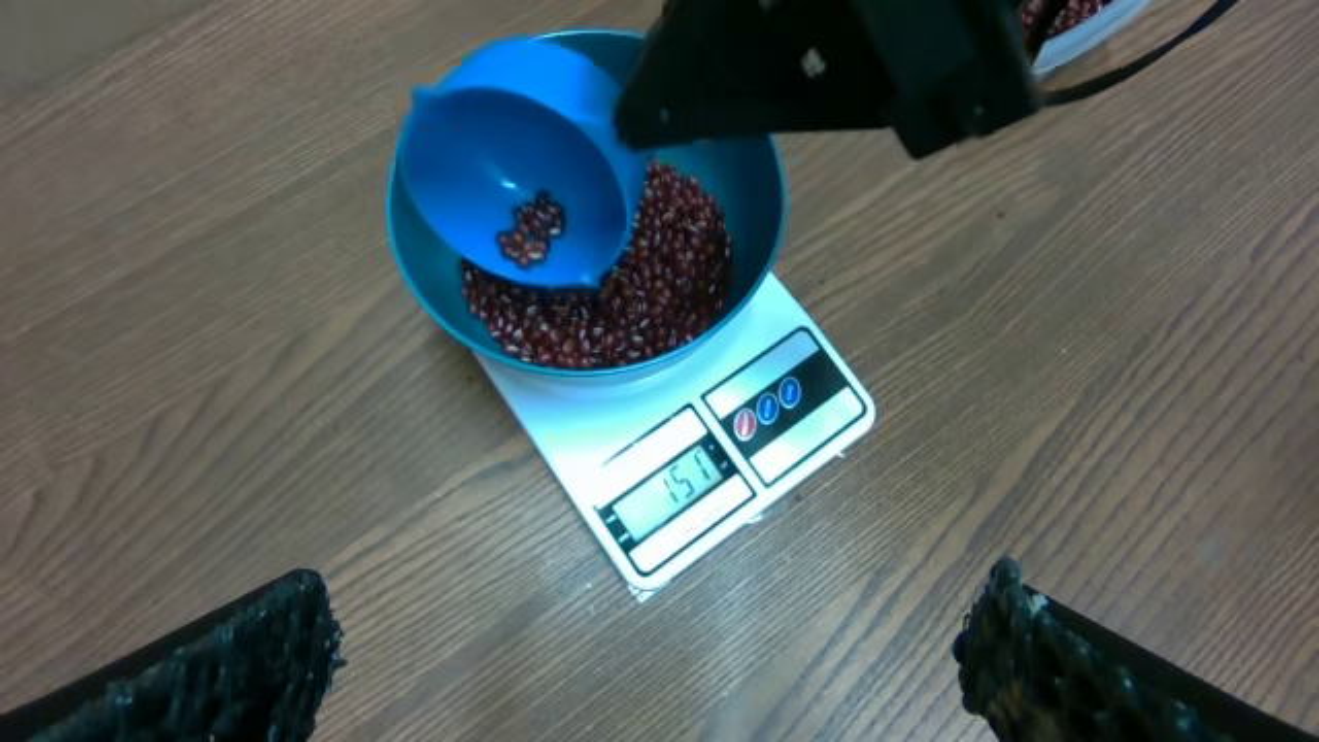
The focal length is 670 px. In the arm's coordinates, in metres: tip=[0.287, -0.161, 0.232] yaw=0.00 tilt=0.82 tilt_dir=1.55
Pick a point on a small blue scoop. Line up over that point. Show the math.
Small blue scoop: at (516, 163)
Going straight down, the gripper lands at: (648, 624)
Offset right in the image ≈ -0.051 m
Offset up in the image ≈ 0.156 m
Image right, in the arm's axes = (cos(yaw), sin(yaw)) = (cos(0.00), sin(0.00)) = (1.000, 0.000)
Image up, in the arm's axes = (-sin(yaw), cos(yaw)) = (0.000, 1.000)
Move = offset right · image right + offset up · image up = -0.051 · (1.000, 0.000) + 0.156 · (0.000, 1.000) = (-0.051, 0.156) m
Target = tip + move = (0.287, -0.161) + (-0.051, 0.156) = (0.236, -0.005) m
Length of the move = √((-0.051)² + 0.156²) = 0.164 m
Lined up already (within 0.02 m)? 0.164 ≥ 0.02, so no
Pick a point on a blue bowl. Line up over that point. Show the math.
Blue bowl: at (761, 217)
Going straight down, the gripper lands at: (648, 624)
Offset right in the image ≈ 0.048 m
Offset up in the image ≈ 0.171 m
Image right, in the arm's axes = (cos(yaw), sin(yaw)) = (cos(0.00), sin(0.00)) = (1.000, 0.000)
Image up, in the arm's axes = (-sin(yaw), cos(yaw)) = (0.000, 1.000)
Move = offset right · image right + offset up · image up = 0.048 · (1.000, 0.000) + 0.171 · (0.000, 1.000) = (0.048, 0.171) m
Target = tip + move = (0.287, -0.161) + (0.048, 0.171) = (0.335, 0.010) m
Length of the move = √(0.048² + 0.171²) = 0.178 m
Lined up already (within 0.02 m)? 0.178 ≥ 0.02, so no
